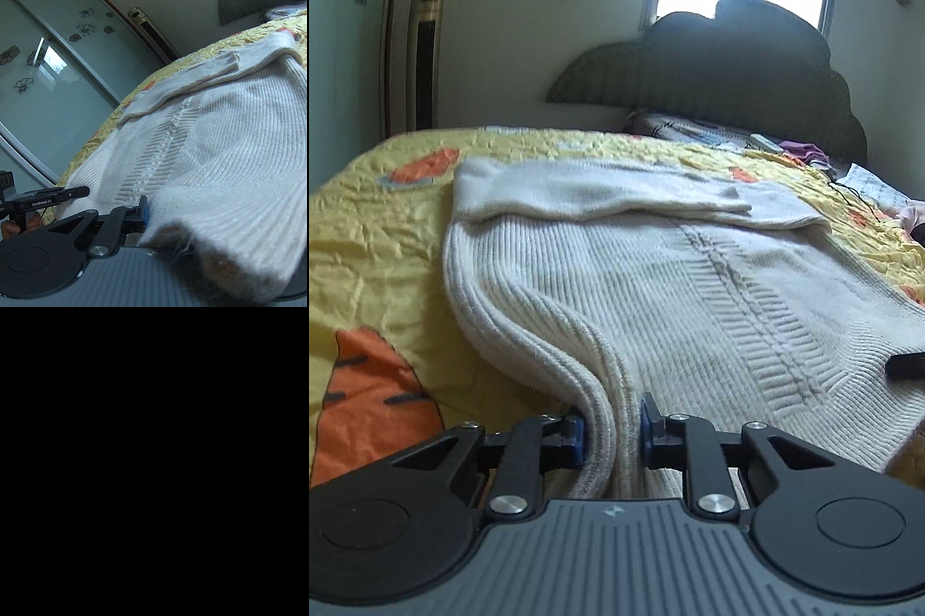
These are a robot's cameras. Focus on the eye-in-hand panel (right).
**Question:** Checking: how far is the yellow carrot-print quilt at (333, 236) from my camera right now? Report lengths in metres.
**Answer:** 0.283 m

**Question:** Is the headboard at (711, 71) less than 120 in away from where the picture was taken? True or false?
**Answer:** true

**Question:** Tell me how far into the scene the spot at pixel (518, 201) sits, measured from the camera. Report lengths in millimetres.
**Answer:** 341 mm

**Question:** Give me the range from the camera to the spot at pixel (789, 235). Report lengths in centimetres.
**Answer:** 45.1 cm

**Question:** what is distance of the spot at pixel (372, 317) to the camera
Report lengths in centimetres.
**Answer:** 21.4 cm

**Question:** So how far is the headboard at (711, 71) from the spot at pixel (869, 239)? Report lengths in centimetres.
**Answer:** 137.7 cm

